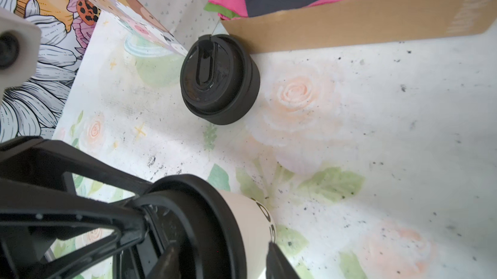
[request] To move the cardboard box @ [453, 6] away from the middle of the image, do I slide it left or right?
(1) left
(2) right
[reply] 2
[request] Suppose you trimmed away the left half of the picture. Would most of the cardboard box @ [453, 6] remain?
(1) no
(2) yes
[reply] 2
